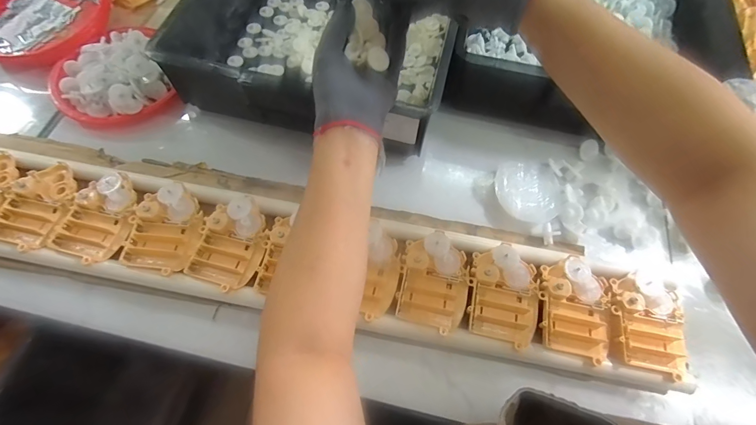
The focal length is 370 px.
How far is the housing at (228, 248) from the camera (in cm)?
39.9
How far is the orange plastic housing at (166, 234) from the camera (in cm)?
40.6
